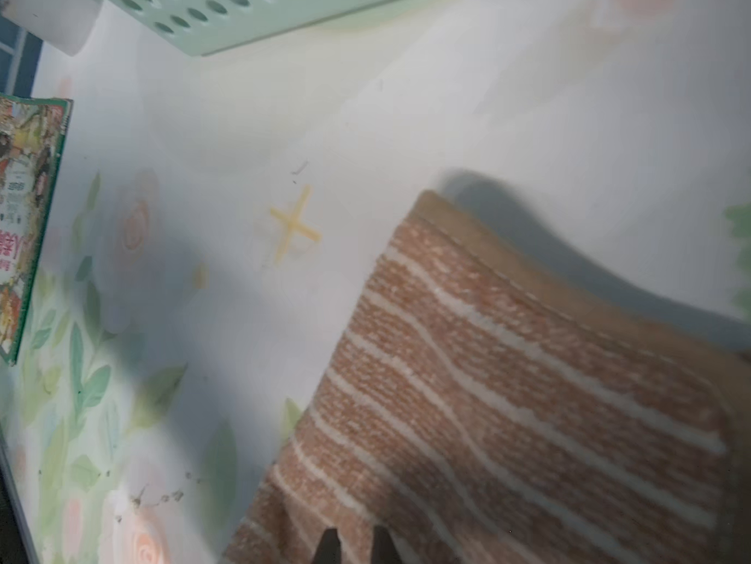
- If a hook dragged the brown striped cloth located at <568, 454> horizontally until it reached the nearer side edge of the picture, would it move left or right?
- Right
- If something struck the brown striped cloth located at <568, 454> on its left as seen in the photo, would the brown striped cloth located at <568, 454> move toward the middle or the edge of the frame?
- The edge
